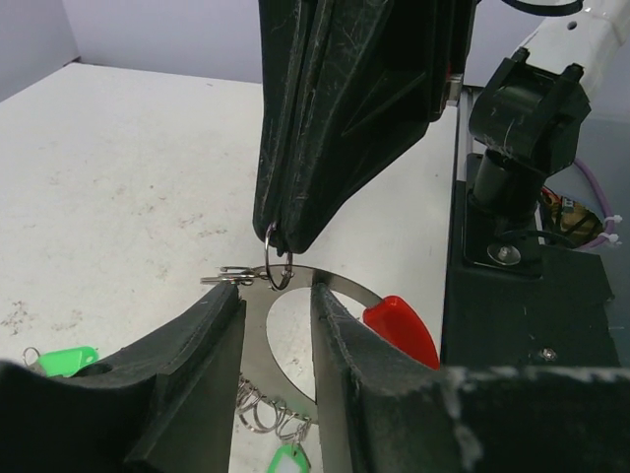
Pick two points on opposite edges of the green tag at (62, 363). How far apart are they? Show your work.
Physical size ~ 4.2 cm
Endpoints: (42, 367), (97, 357)
Apparent size = sqrt((97 - 42)**2 + (367 - 357)**2) = 56 px
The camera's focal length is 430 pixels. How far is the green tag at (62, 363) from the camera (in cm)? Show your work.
Depth = focal length * physical size / apparent size = 430 * 4.2 / 56 = 32.2 cm
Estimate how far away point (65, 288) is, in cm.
38.9
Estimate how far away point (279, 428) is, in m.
0.293
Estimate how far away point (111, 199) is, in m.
0.486
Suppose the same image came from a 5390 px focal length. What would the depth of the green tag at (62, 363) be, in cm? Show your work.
Depth = focal length * physical size / apparent size = 5390 * 4.2 / 56 = 404.2 cm
